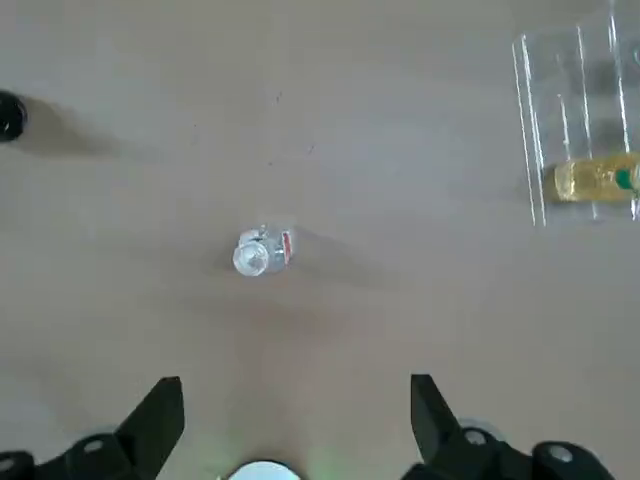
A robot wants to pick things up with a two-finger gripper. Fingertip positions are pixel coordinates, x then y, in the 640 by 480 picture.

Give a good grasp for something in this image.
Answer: [[258, 287], [260, 224]]

